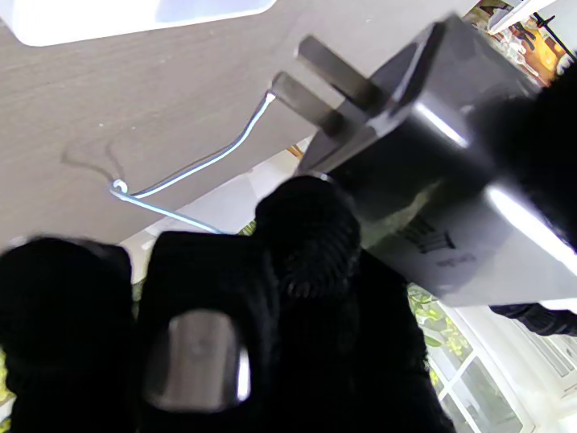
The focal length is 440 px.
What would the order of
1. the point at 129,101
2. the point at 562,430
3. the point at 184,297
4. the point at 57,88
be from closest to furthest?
the point at 184,297 → the point at 57,88 → the point at 129,101 → the point at 562,430

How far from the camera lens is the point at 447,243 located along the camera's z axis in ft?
0.34

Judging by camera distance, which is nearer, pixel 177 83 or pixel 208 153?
pixel 177 83

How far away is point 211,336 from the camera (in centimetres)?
6.0

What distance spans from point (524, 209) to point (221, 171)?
1.605 ft

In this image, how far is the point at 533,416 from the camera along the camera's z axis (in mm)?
829

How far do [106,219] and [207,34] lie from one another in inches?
8.92

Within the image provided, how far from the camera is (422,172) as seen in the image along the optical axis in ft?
0.30

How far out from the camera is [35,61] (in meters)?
0.17

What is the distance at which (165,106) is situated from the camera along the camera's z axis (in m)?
0.28

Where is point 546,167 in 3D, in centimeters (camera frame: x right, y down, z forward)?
(4.2, -0.8, 7.5)

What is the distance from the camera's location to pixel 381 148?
9.0 cm

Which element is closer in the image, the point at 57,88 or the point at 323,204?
the point at 323,204

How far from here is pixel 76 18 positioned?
121mm

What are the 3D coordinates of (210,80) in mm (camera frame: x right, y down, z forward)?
(-54, -93, 298)

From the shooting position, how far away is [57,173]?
0.26m

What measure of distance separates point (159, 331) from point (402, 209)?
6.1 cm

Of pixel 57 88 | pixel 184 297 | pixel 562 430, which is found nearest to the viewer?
pixel 184 297

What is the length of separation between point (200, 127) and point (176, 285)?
0.32 metres

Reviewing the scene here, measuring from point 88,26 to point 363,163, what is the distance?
0.09 meters

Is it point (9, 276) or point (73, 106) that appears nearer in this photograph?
point (9, 276)

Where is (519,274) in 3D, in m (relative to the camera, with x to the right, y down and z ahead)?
(0.053, 0.013, 0.105)

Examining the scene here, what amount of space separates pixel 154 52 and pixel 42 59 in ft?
0.21
